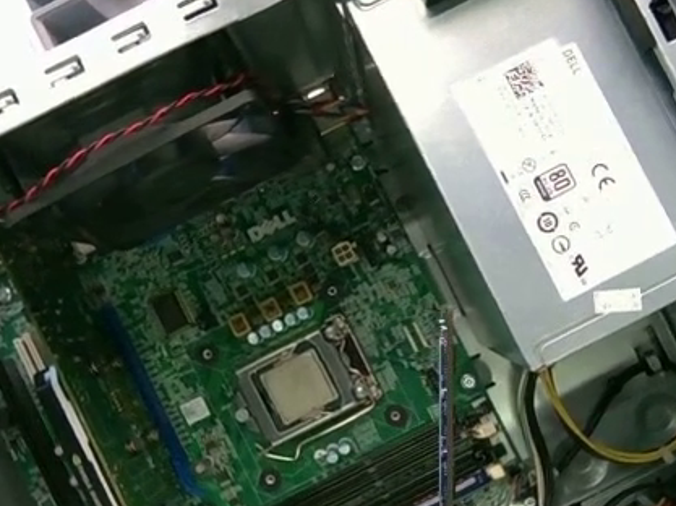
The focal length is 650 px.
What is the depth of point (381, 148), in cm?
34.8
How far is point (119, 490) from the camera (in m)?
0.27
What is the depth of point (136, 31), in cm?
19.1
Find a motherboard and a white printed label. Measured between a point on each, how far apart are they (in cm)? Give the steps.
Motherboard: pixel (211, 398), depth ≈ 34.4 cm
White printed label: pixel (579, 190), depth ≈ 20.6 cm
Offset across the image ≈ 18.3 cm
Depth offset = 34.4 - 20.6 = 13.8 cm
Straight-line distance = √(offset across the image² + depth offset²) = √(18.3² + 13.8²) = 22.9 cm
